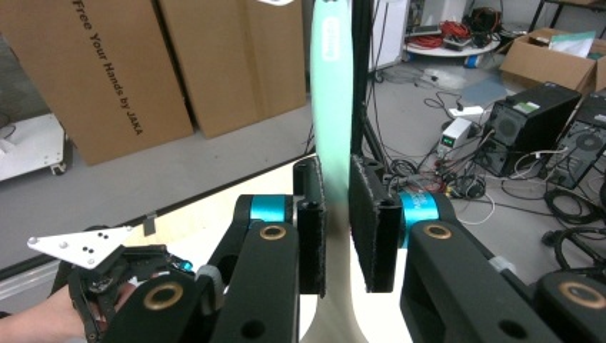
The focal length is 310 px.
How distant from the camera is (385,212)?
72 millimetres

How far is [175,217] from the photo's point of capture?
24.13 inches

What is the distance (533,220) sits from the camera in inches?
51.89

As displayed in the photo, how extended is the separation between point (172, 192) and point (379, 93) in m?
1.51

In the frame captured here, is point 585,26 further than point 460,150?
Yes

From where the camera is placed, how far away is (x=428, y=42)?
2416 millimetres

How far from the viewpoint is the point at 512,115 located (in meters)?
1.33

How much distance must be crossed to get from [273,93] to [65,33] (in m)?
1.05

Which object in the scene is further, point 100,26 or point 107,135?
point 107,135

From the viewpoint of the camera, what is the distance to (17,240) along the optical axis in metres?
1.37

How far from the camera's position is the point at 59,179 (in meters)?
1.67

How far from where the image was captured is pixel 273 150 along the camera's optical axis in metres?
1.76

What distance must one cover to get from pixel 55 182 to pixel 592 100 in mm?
2609

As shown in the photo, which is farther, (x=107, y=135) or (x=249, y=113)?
(x=249, y=113)

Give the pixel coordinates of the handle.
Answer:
(333, 107)

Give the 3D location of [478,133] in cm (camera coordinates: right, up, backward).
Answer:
(94.5, 20.2, -166.4)

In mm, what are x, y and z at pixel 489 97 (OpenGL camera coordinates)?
(1234, 484, -2039)

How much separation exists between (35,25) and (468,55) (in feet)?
8.46
